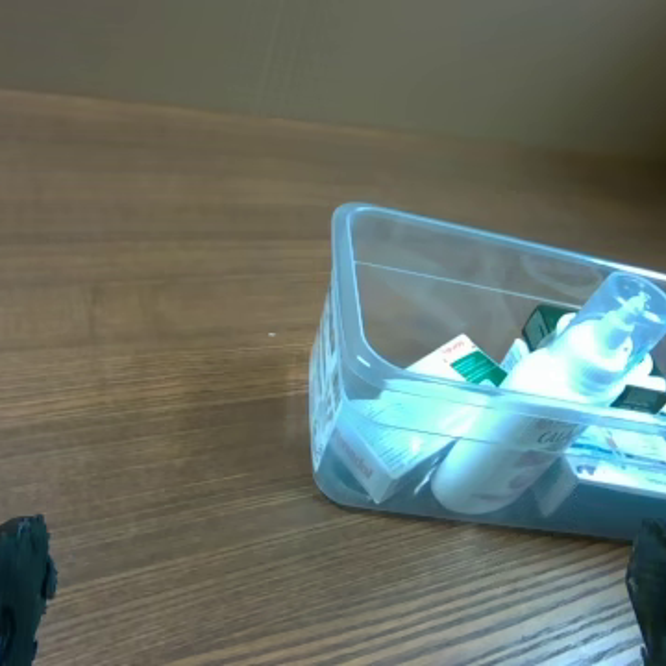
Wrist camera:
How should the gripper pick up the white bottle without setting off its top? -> Grip it around its white body and avoid pressing down on the pump under the clear cap.
Which way is the white spray bottle at (546, 387), left or right of the gripper jaws? -> Right
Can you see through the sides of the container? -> Yes, its sides are see-through.
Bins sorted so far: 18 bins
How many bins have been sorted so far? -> So far, 18 bins have been sorted.
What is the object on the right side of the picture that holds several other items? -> A clear plastic bin
